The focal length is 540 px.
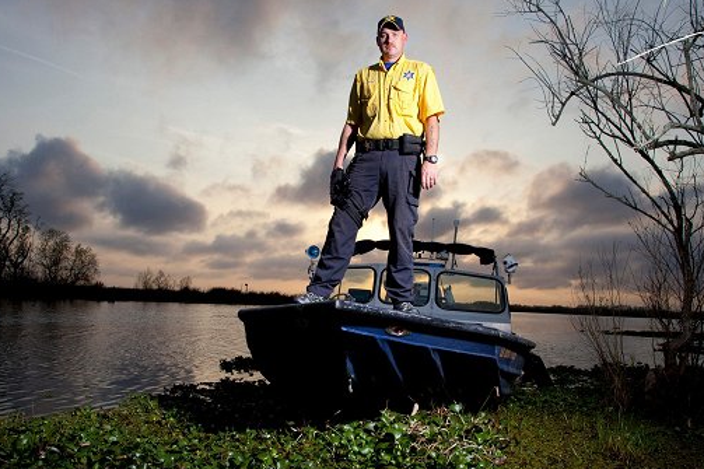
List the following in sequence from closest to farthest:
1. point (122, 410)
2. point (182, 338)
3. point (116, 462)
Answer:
1. point (116, 462)
2. point (122, 410)
3. point (182, 338)

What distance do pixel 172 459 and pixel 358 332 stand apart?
2325 millimetres

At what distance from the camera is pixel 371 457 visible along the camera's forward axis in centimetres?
586

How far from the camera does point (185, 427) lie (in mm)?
8080

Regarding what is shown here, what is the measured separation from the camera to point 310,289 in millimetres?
5716

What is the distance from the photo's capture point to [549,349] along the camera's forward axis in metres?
35.0

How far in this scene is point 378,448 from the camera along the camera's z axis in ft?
19.6

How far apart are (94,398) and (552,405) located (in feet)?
30.3

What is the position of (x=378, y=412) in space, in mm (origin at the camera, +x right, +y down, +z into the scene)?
(338, 2285, 6921)

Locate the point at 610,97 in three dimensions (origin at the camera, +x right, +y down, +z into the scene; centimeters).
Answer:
(480, -254, 1061)

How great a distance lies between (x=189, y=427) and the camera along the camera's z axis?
8.05 m

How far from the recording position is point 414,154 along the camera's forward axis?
5.71 meters

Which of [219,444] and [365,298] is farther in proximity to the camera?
[365,298]

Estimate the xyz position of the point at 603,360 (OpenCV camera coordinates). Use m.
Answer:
(4.47, 2.25, 9.90)

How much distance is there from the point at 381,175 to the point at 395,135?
0.44 metres

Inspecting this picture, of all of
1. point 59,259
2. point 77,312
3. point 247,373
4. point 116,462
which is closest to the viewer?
point 116,462

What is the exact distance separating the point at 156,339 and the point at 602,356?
20.3 m

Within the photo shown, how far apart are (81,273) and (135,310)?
22584 millimetres

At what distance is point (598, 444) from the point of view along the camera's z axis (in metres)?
7.29

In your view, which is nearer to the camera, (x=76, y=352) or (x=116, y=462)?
(x=116, y=462)

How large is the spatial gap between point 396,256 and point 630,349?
4070 cm

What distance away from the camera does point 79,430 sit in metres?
6.55

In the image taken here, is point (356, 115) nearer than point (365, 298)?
Yes
